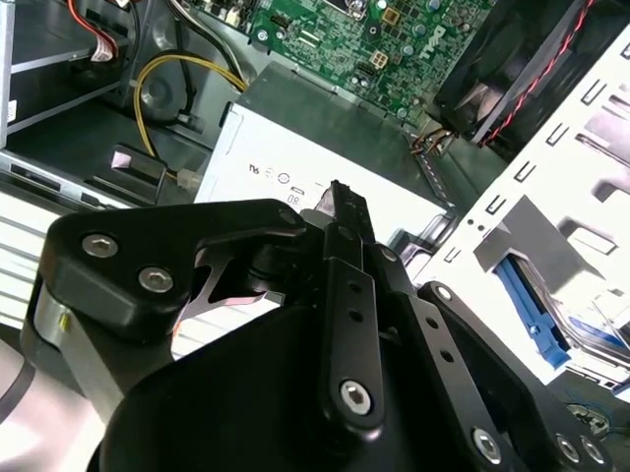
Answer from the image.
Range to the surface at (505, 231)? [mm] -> ~393 millimetres
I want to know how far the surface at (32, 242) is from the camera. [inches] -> ~9.3 inches
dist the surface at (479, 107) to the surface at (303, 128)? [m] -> ~0.104 metres
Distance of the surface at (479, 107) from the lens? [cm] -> ~22.7 centimetres
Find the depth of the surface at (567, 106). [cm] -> ~17.8 centimetres
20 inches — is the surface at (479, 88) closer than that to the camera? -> yes
